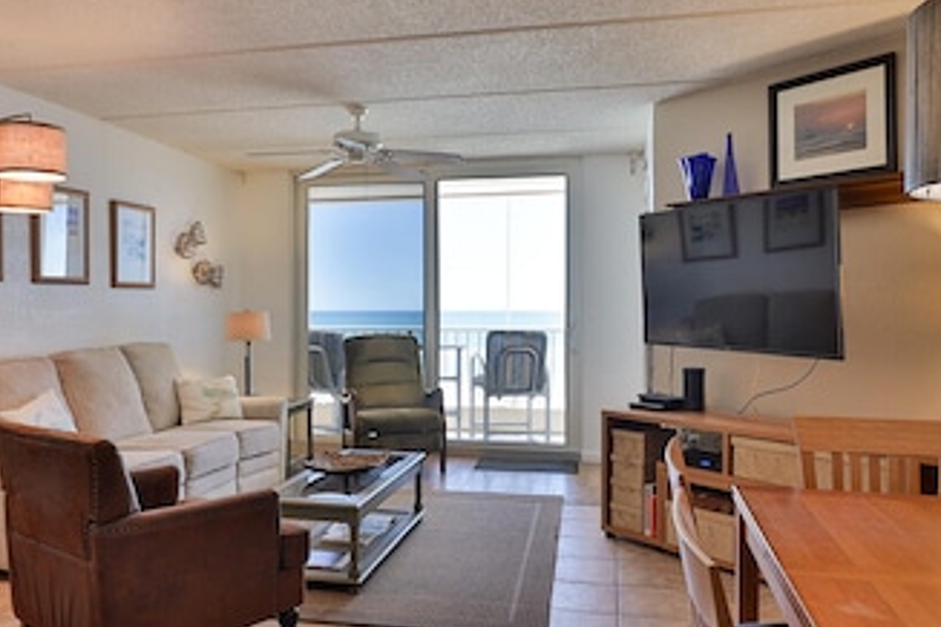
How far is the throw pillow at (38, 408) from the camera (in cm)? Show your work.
Edges: (0, 414), (76, 426)
Physical span ~ 37.3 cm
Apparent span = sqrt((76 - 0)**2 + (426 - 414)**2) = 77 px
Focal length ~ 770 px
Depth = focal length * physical span / apparent span = 770 * 37.3 / 77 = 373.0 cm
